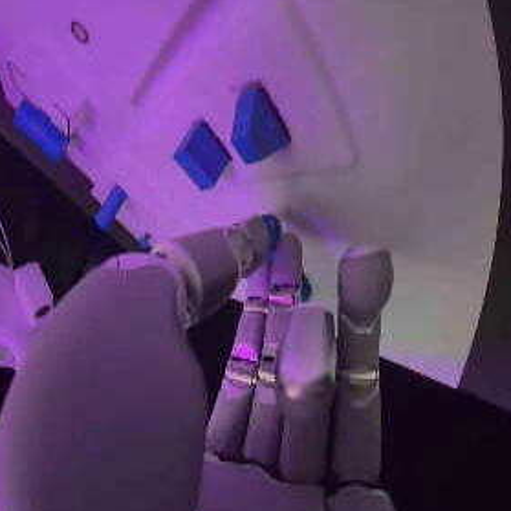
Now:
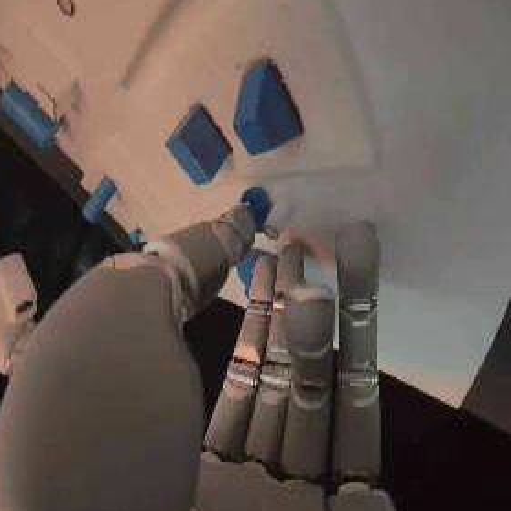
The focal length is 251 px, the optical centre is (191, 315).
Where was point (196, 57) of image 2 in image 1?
[198, 81]
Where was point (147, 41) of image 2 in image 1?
[154, 67]
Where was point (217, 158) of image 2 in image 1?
[218, 166]
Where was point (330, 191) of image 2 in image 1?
[319, 190]
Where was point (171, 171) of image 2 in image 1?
[178, 179]
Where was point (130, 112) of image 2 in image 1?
[140, 128]
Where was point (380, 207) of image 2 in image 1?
[363, 201]
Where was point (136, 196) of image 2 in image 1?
[145, 203]
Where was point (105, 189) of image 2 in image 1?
[115, 198]
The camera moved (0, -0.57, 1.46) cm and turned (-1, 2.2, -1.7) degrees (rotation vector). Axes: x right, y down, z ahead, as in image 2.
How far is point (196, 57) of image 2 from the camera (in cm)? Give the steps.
In image 1: (198, 81)
Lens distortion: too large to triangulate
Depth by eye ≈ 7.1 cm
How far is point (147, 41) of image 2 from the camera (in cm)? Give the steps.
In image 1: (154, 67)
Lens distortion: too large to triangulate
Depth by eye ≈ 7.3 cm
